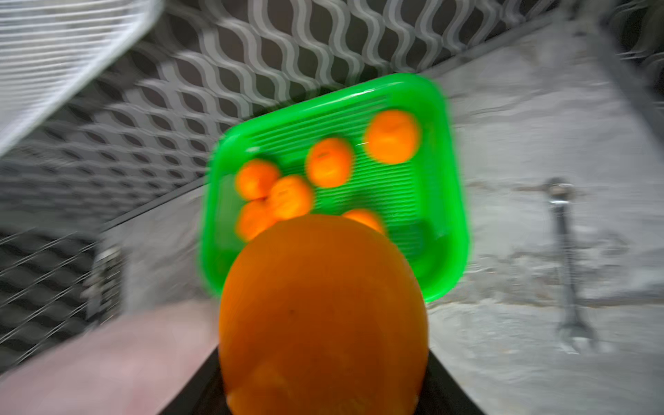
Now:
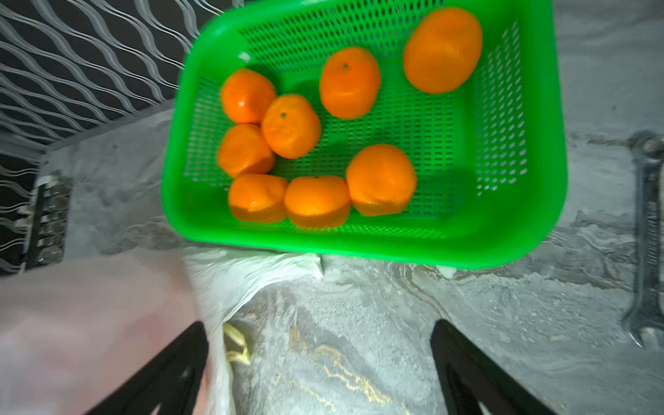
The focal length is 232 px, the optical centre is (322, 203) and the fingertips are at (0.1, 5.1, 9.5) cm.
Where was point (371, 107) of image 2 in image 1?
[349, 176]
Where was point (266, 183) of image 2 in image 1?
[272, 246]
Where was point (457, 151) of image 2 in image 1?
[418, 205]
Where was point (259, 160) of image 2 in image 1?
[266, 228]
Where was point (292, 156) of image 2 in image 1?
[292, 220]
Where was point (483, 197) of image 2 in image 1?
[436, 241]
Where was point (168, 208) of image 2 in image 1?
[202, 269]
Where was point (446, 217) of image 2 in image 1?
[415, 259]
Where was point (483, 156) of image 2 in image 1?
[432, 208]
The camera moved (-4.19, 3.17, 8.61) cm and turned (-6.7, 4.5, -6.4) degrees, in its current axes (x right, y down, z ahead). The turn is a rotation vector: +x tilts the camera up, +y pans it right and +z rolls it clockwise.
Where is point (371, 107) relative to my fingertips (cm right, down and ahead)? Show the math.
Same point in image 1: (349, 176)
Lens distortion: small, but non-square pixels can throw off triangulation
Depth by eye ≈ 29.2 cm
Right of the camera ≈ 6.2 cm
Down from the camera ≈ -11.2 cm
Offset = (right, down, depth) − fingertips = (6.2, -11.2, 29.2) − (0.1, 5.1, 9.5) = (6.1, -16.3, 19.7) cm
Is that point where the fingertips would close? no
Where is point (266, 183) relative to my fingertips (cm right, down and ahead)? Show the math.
Same point in image 1: (272, 246)
Lens distortion: small, but non-square pixels can throw off triangulation
Depth by eye ≈ 26.3 cm
Right of the camera ≈ -6.3 cm
Down from the camera ≈ -2.1 cm
Offset = (right, down, depth) − fingertips = (-6.3, -2.1, 26.3) − (0.1, 5.1, 9.5) = (-6.4, -7.2, 16.8) cm
Is that point where the fingertips would close? no
